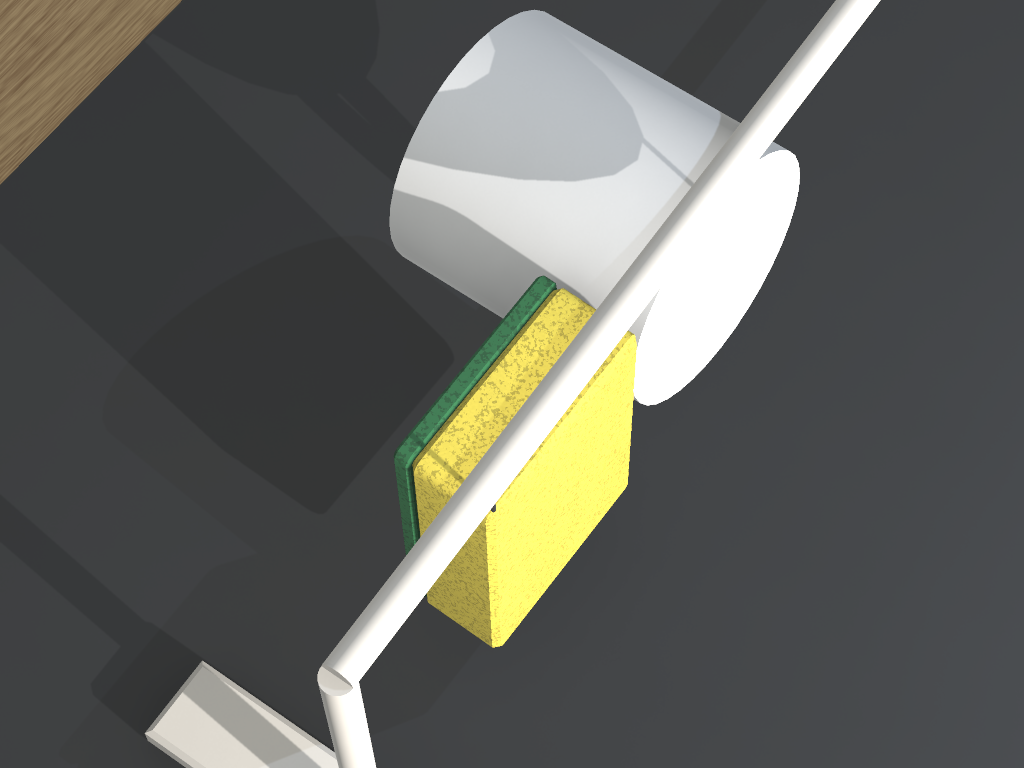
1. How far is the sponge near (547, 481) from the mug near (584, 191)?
Around 8.6 centimeters.
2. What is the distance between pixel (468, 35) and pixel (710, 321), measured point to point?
approx 20.0 centimeters
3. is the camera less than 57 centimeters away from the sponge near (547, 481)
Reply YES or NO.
NO
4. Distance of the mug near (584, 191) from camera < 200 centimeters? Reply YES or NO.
YES
